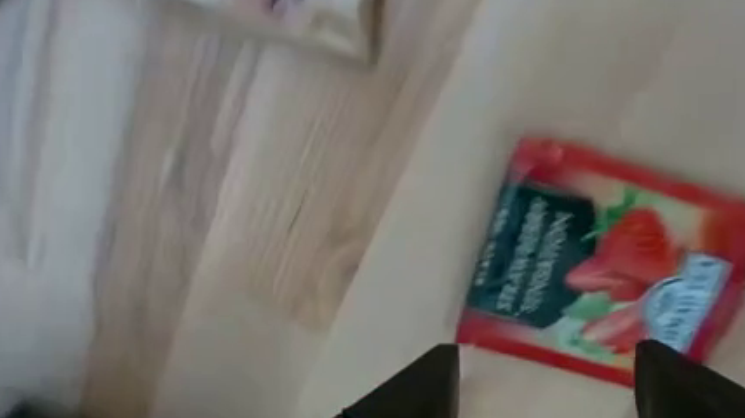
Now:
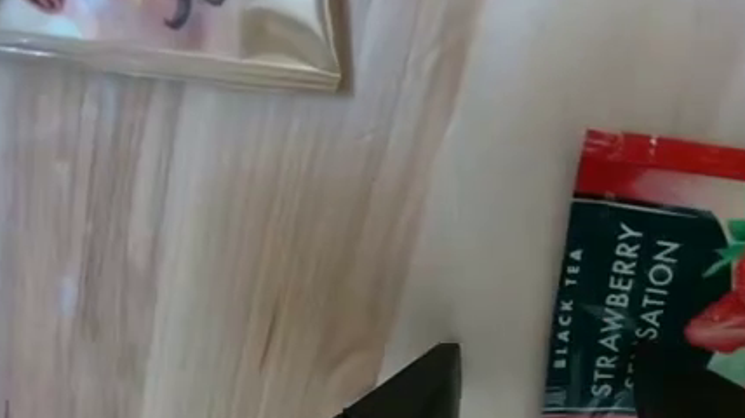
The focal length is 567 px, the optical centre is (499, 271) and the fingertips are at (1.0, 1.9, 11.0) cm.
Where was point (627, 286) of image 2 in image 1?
[533, 239]
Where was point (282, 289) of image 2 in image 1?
[310, 185]
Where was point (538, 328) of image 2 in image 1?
[467, 251]
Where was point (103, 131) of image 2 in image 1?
[207, 62]
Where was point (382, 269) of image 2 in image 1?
[376, 191]
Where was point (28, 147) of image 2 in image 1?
[156, 61]
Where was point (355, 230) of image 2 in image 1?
[363, 160]
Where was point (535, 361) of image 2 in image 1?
[461, 273]
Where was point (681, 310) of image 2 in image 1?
[567, 262]
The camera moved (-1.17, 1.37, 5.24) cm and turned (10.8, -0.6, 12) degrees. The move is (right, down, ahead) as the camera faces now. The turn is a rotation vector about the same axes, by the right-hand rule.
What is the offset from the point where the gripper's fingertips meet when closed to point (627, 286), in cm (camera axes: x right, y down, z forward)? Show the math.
Same point in image 1: (533, 239)
Lens distortion: small
Corrected for the turn = (533, 239) rotated by (-10.8, 0.6, -12) degrees = (543, 338)
Parallax in x = 543 - 627 = -84 px
Pixels from centre = 543 - 499 = 44 px
Depth = (focal length * move right - pixels from centre * move ahead) / parallax = (567 * (-1.17) - 44 * 5.24) / (-84) = (-663.39 - 230.56) / (-84) = -893.95 / (-84) = 10.6 cm
Right of the camera = (x - centre x) * depth / focal length = (627 - 499) * 10.6 / 567 = 2.4 cm
Down from the camera = (y - centre y) * depth / focal length = (286 - 271) * 10.6 / 567 = 0.3 cm
Offset = (right, down, depth) - fingertips = (2.4, 0.3, 10.6) - (1.0, 1.9, 11.0) = (1.4, -1.6, -0.4) cm
Between the fingers? maybe
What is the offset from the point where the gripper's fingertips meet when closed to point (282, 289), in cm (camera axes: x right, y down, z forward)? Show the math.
Same point in image 1: (310, 185)
Lens distortion: small
Corrected for the turn = (310, 185) rotated by (-10.8, 0.6, -12) degrees = (315, 332)
Parallax in y = 332 - 289 = 43 px
Pixels from centre = 332 - 271 = 61 px
Depth = (focal length * move down - pixels from centre * move ahead) / parallax = (567 * 1.37 - 61 * 5.24) / 43 = (776.79 - 319.64) / 43 = 457.15 / 43 = 10.6 cm
Right of the camera = (x - centre x) * depth / focal length = (282 - 499) * 10.6 / 567 = -4.1 cm
Down from the camera = (y - centre y) * depth / focal length = (289 - 271) * 10.6 / 567 = 0.3 cm
Offset = (right, down, depth) - fingertips = (-4.1, 0.3, 10.6) - (1.0, 1.9, 11.0) = (-5.1, -1.6, -0.4) cm
Between the fingers? no
